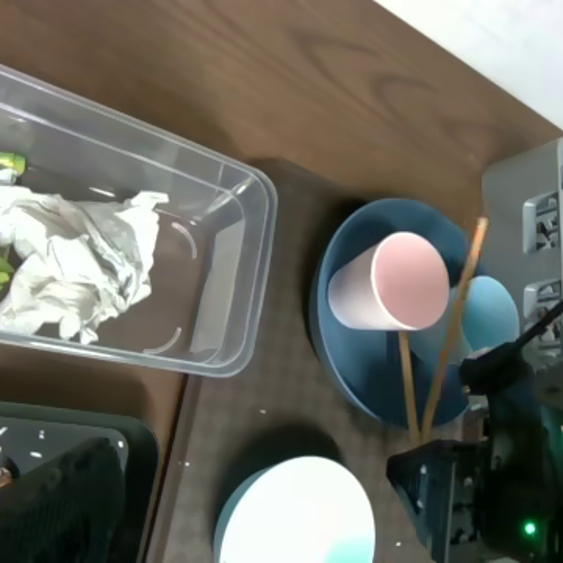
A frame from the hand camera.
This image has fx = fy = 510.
Prompt: If the wrist camera were aimed at the light-blue cup @ column 488, row 322, which way should it pan to aim at the pink cup @ column 388, row 290, left or right? Answer in JSON.
Response: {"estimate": "left"}

Prompt: Poking the pink cup @ column 388, row 290 so it drifts toward the light-blue cup @ column 488, row 322: left or right side, as the camera sees it? Answer in JSON.
Response: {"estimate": "left"}

